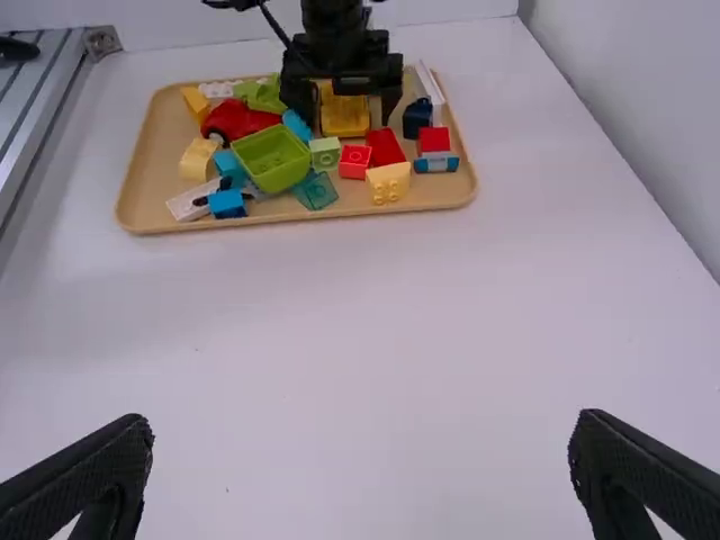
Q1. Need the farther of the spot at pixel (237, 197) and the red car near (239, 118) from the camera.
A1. red car near (239, 118)

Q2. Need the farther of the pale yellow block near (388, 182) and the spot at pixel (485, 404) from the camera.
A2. pale yellow block near (388, 182)

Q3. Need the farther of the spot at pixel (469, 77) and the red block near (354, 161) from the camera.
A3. spot at pixel (469, 77)

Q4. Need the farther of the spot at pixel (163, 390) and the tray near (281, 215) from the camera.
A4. tray near (281, 215)

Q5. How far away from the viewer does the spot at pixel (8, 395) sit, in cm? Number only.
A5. 34.8

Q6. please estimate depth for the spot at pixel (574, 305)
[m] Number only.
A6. 0.388

